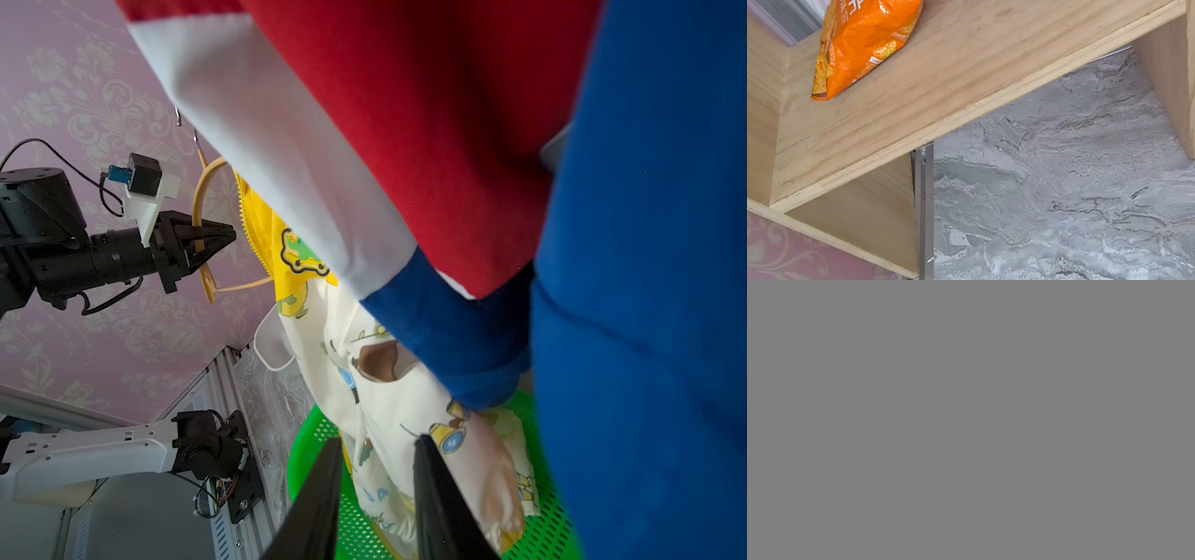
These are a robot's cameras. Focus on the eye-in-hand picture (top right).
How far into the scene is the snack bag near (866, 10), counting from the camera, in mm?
346 mm
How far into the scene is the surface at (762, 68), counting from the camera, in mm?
450 mm
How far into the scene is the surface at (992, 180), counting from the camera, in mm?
525 mm
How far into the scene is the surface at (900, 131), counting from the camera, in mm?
336 mm
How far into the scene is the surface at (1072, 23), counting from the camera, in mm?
300 mm
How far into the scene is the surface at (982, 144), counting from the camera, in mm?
568 mm
